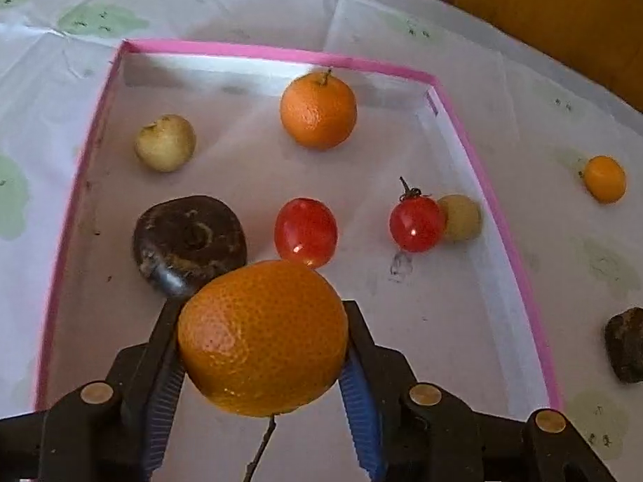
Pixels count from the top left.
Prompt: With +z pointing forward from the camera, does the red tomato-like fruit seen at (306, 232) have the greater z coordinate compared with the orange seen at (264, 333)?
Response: Yes.

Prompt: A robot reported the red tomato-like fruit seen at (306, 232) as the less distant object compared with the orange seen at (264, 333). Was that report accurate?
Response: No.

